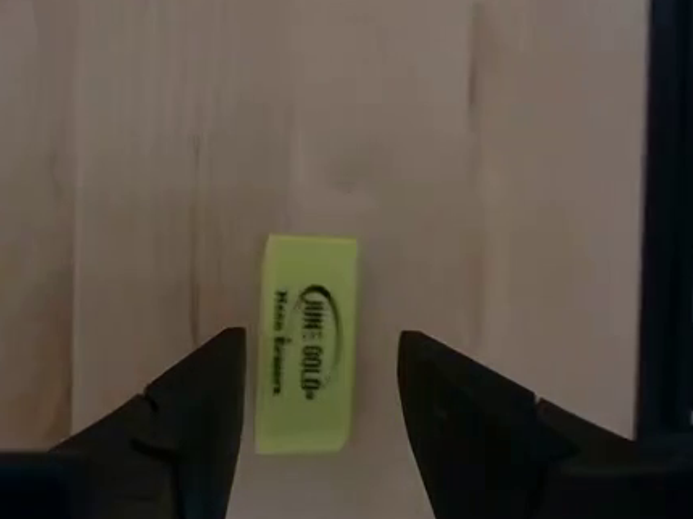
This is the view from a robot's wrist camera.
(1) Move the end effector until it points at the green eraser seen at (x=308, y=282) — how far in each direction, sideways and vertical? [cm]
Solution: 0.4 cm to the left / 1.1 cm up
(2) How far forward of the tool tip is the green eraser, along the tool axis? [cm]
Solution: Roughly 1.6 cm
